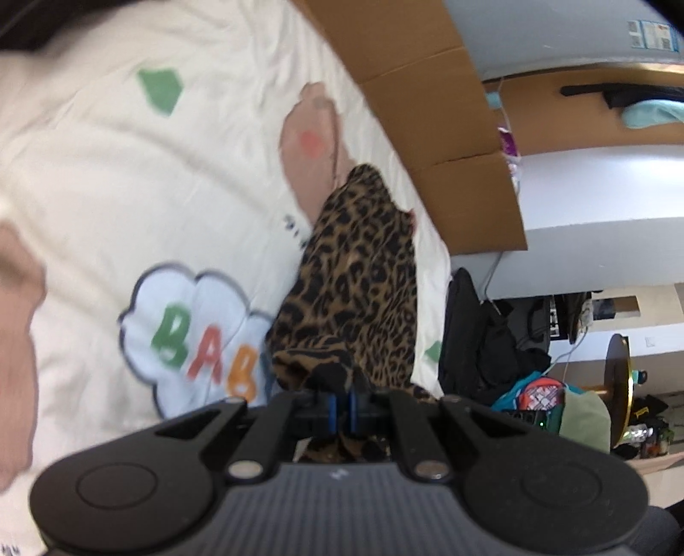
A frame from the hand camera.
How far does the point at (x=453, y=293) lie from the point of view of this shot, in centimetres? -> About 65 centimetres
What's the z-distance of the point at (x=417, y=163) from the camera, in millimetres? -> About 557 millimetres
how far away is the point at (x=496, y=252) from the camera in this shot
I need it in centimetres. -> About 65 centimetres
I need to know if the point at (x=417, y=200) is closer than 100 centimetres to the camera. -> Yes
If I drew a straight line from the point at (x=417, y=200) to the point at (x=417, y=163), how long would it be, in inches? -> About 3 inches
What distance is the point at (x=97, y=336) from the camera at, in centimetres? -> About 14 centimetres
